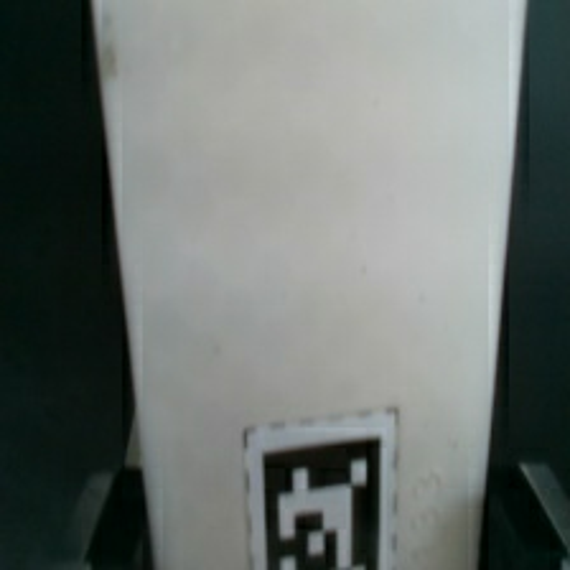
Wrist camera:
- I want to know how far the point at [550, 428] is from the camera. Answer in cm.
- 26.1 cm
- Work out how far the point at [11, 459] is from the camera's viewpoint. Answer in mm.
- 224 mm
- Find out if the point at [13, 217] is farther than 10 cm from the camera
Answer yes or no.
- yes
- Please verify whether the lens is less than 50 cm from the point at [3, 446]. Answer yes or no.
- yes
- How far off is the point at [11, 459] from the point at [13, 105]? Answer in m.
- 0.110 m
